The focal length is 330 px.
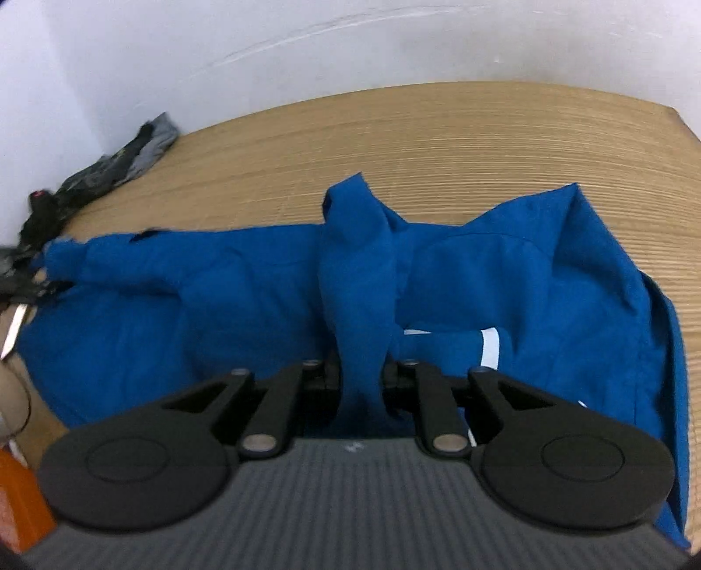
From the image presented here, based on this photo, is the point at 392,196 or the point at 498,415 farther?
the point at 392,196

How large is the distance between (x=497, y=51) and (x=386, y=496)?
0.595 meters

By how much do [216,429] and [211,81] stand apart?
31.29 inches

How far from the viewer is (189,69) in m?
0.548

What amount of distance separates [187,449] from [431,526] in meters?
0.048

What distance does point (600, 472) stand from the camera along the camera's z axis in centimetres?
4.3

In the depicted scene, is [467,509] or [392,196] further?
[392,196]

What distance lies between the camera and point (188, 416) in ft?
0.214

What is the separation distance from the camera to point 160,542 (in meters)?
0.032

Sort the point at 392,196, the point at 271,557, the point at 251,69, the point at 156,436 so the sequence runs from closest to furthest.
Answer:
the point at 271,557
the point at 156,436
the point at 392,196
the point at 251,69

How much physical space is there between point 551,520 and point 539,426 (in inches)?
1.06

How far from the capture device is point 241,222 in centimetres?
40.4

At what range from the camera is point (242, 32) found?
46.3 centimetres

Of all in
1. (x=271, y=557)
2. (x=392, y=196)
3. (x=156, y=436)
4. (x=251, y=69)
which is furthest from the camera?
(x=251, y=69)

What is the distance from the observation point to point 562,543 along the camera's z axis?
3.1 cm

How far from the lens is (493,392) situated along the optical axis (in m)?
0.079

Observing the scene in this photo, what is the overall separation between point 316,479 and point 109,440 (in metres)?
0.047

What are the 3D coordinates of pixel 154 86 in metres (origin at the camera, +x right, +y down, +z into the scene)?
(-0.537, -0.562, 0.596)

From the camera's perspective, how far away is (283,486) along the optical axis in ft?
0.159

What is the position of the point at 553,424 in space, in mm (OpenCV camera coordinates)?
(44, 28, 60)

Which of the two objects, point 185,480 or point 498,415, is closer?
point 185,480

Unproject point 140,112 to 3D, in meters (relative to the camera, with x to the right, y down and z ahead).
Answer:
(-0.630, -0.543, 0.675)

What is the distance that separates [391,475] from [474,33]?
587 mm
